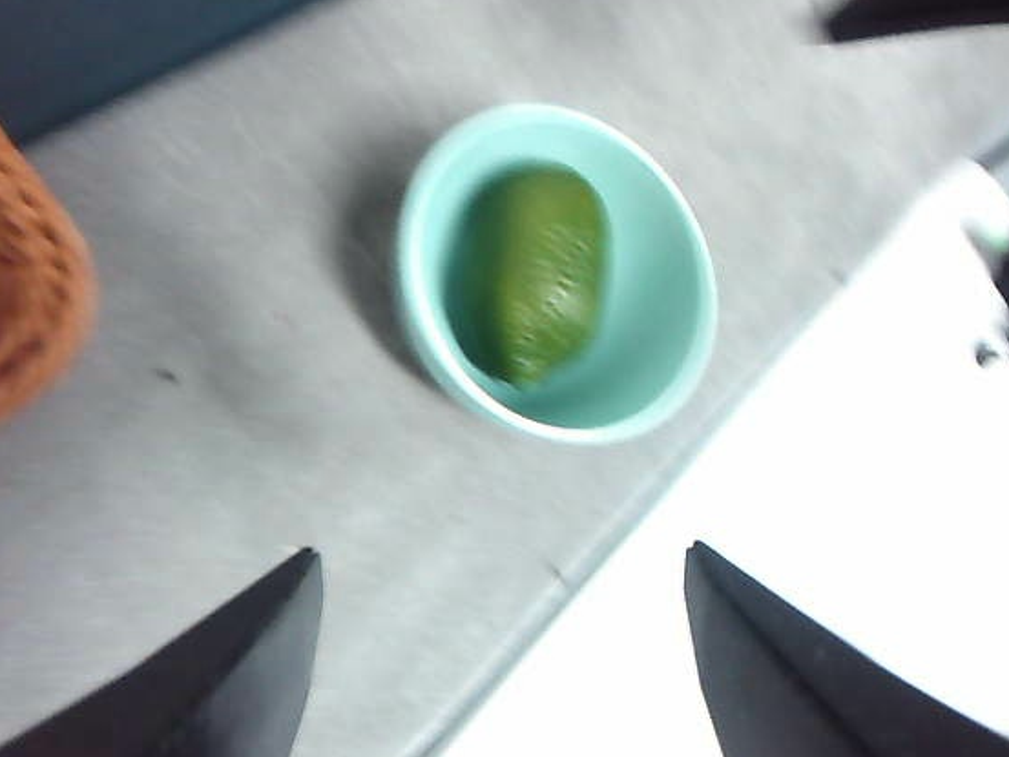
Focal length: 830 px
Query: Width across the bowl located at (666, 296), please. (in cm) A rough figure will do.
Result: 12 cm, roughly.
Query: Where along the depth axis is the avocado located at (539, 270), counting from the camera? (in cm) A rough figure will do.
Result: Looks like 29 cm.
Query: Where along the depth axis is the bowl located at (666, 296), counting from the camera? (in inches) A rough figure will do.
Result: I'd say 13 in.
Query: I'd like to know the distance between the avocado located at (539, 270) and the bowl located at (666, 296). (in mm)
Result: Around 60 mm, point to point.
